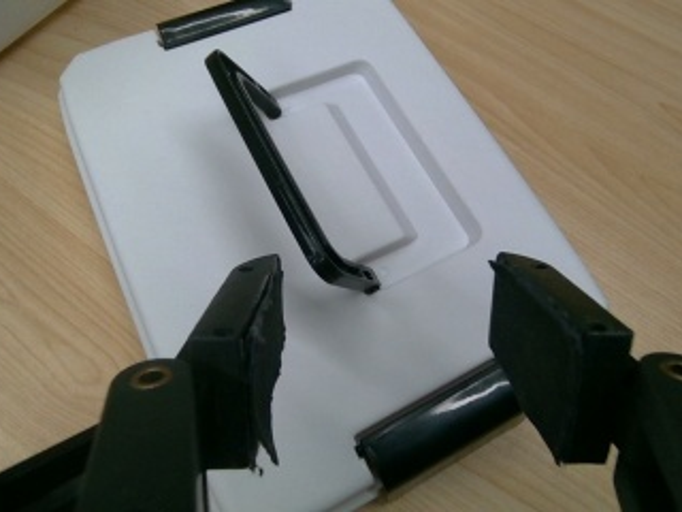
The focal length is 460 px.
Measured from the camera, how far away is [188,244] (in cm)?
18.9

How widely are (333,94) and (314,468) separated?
6.55 inches

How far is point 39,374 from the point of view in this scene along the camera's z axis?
194 millimetres

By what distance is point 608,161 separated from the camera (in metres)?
0.245

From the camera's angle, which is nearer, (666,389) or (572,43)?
(666,389)

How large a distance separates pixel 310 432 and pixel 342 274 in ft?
0.189

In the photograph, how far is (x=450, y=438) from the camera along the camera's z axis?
0.521ft

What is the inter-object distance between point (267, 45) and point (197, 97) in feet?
0.149

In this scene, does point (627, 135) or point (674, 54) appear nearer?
point (627, 135)

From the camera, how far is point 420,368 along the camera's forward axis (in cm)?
17.3

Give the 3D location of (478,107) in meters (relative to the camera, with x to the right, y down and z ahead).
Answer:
(0.076, -0.082, 0.255)

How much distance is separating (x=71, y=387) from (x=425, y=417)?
14.4 centimetres

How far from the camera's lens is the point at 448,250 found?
19.6cm

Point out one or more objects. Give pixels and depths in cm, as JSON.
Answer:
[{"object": "thin black handle", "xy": [278, 176], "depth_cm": 15.7}]

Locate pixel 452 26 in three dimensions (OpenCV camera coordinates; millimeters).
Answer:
(67, -138, 276)

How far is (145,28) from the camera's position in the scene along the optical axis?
0.870 feet

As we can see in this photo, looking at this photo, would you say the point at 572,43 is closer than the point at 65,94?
No

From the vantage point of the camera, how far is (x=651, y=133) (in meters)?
0.253
